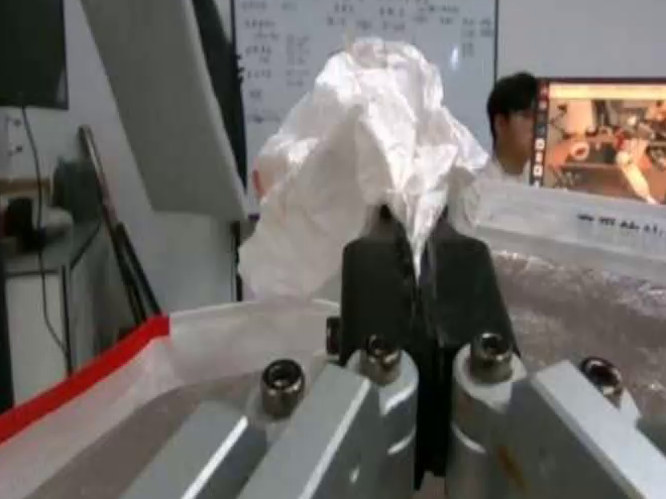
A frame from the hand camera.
**Question:** I'd like the distance from the camera to the point at 171,291.
**Answer:** 2.84 m

**Question:** Relative to the camera, is the point at 158,405 nearer than the point at 504,121?
**Answer:** Yes

**Question:** Depth of the point at 298,19 minus depth of the point at 115,66?
**Answer:** 1.02 m

**Question:** Based on this photo, what's the distance between the point at 115,66 and the point at 298,19?
**Answer:** 1.24 m

**Question:** please estimate depth for the point at 642,20
**Answer:** 3.07 m

**Question:** Give me the depth of the point at 157,94.
**Answer:** 1.56 m

**Question:** I need the actual distance from the point at 171,291 to the point at 642,20, not the on-screen one.
**Answer:** 3.24 m

